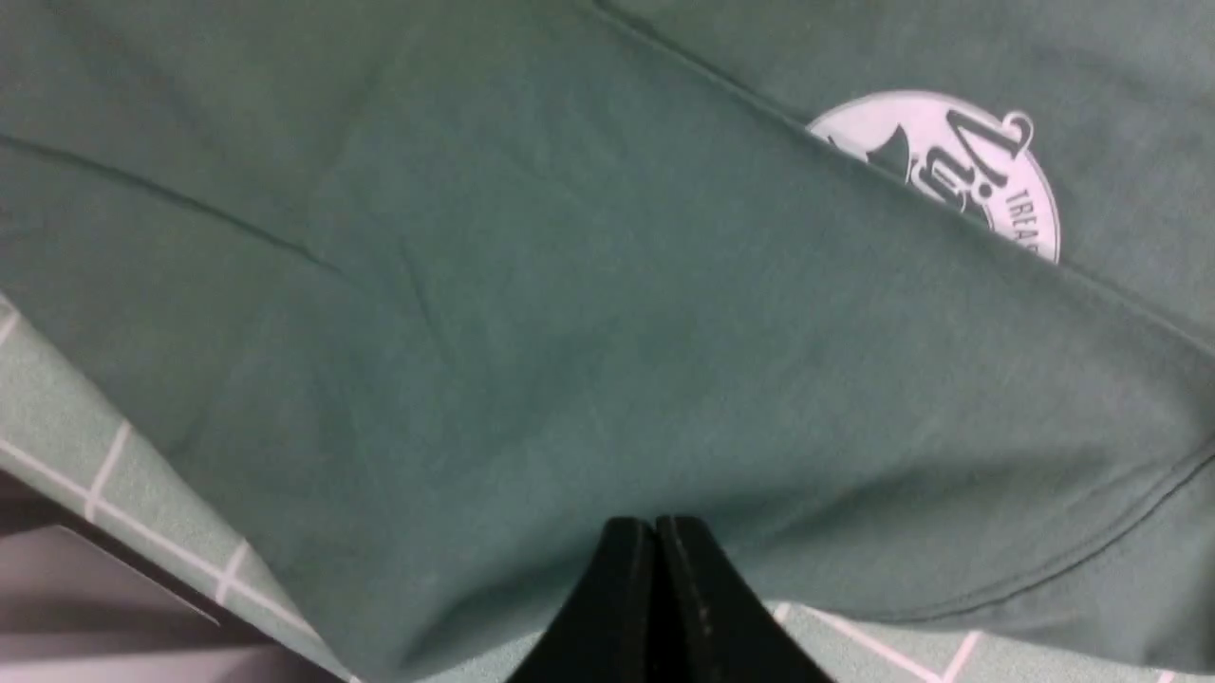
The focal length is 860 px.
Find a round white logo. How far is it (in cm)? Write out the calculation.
Location: (925, 136)
Edges: (930, 196), (977, 108)
Size in the image = √((977 - 930)² + (196 - 108)²) = 100 px
Actual size ≈ 2.6 cm
Distance = focal length × actual size / size in the image = 860 × 2.6 / 100 = 22.4 cm
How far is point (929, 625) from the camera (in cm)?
24.1
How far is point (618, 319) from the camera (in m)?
0.24
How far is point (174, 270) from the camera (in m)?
0.26
